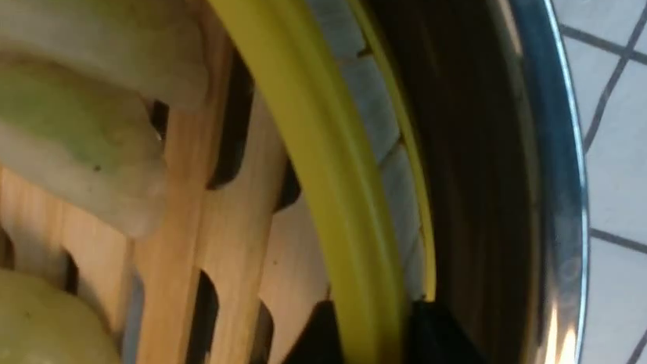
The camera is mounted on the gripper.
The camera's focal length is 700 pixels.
In camera coordinates, point (586,69) has a depth of 176mm.
From the viewpoint of this photo, point (80,294) is 145mm away.
Judging by eye, point (425,324) is 103mm from the camera.
